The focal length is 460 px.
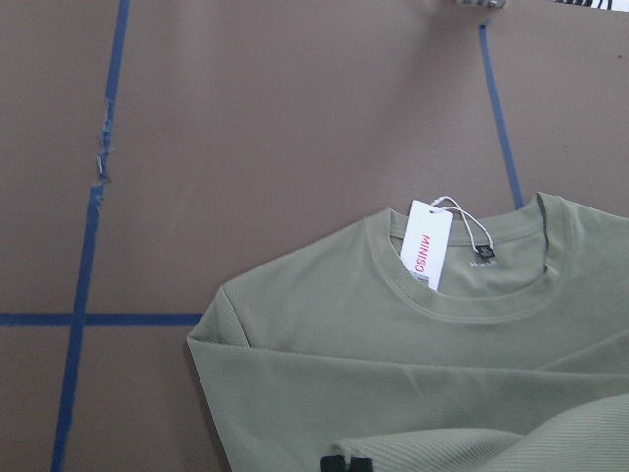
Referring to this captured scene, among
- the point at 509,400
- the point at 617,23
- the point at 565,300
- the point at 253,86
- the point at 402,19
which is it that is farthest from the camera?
the point at 617,23

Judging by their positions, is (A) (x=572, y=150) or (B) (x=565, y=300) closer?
(B) (x=565, y=300)

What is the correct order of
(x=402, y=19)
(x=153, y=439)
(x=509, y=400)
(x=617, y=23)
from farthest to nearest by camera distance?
(x=617, y=23), (x=402, y=19), (x=509, y=400), (x=153, y=439)

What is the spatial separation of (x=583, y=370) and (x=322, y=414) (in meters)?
0.213

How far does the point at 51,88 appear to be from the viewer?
0.406 m

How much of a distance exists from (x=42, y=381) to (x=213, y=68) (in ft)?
0.986

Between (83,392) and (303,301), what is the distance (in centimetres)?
17.0

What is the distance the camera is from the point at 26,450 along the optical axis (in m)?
0.304

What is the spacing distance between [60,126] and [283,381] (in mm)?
287

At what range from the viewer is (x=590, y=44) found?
504mm

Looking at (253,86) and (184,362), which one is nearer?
(184,362)

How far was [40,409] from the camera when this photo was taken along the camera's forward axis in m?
0.314

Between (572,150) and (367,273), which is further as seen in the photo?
(572,150)

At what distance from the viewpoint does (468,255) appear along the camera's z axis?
39.3 centimetres

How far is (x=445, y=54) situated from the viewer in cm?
47.3

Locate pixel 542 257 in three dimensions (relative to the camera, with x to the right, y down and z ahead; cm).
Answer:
(19.9, 1.6, 40.0)

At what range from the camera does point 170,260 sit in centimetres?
36.2

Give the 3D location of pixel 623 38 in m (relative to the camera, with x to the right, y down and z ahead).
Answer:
(0.350, -0.226, 0.514)

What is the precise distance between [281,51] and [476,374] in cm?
34.3

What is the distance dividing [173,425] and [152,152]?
8.72 inches

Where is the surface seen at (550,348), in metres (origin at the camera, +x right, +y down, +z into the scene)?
(0.191, 0.089, 0.370)

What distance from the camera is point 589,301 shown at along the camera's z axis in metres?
0.390

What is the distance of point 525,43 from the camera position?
492 millimetres
